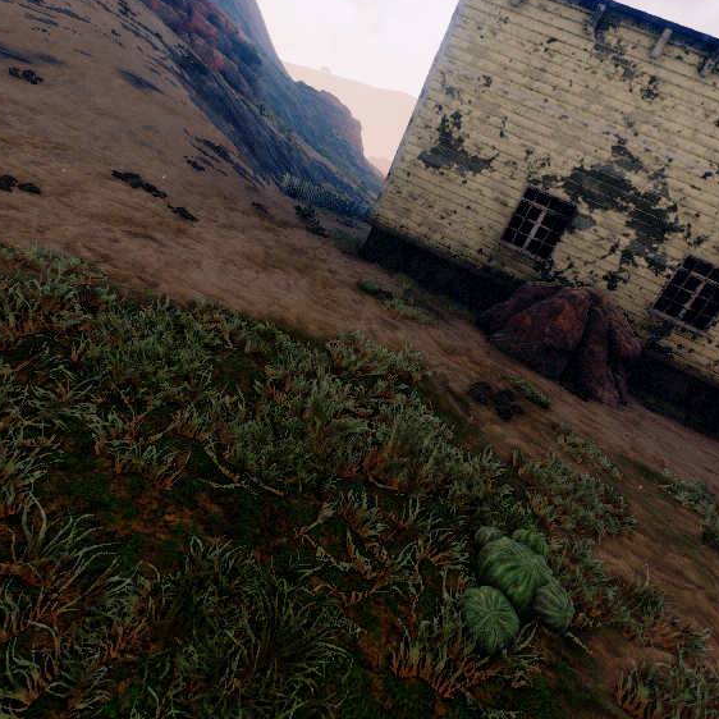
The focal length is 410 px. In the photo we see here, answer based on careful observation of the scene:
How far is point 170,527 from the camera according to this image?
1.59m

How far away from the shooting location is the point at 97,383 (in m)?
2.13

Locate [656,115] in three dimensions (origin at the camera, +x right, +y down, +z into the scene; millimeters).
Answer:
(6624, -5427, 8696)

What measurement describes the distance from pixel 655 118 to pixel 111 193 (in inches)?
429

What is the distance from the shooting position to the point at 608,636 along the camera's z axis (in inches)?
79.4

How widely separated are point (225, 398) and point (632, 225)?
1056 centimetres

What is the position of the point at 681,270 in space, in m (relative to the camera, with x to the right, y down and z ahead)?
(7.59, -2.10, 9.27)

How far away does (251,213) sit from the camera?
33.5ft

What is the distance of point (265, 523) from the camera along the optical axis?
1.80 meters

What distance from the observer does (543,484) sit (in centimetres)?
312

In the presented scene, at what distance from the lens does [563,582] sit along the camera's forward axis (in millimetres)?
2152

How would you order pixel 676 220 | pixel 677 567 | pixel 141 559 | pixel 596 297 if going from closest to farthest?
pixel 141 559
pixel 677 567
pixel 596 297
pixel 676 220

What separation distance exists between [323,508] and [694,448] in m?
7.62

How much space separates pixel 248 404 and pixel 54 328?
115 cm

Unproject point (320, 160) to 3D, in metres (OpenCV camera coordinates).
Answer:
(-3.41, -17.69, 36.14)

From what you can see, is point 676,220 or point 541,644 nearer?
point 541,644

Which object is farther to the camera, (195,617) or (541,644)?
(541,644)

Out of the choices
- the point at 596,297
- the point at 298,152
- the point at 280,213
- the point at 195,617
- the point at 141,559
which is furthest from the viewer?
the point at 298,152

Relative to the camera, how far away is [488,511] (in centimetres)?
242

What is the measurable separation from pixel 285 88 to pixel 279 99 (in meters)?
5.35

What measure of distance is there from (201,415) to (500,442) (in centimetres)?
264

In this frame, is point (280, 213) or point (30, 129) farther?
point (280, 213)

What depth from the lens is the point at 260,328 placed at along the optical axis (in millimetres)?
3477
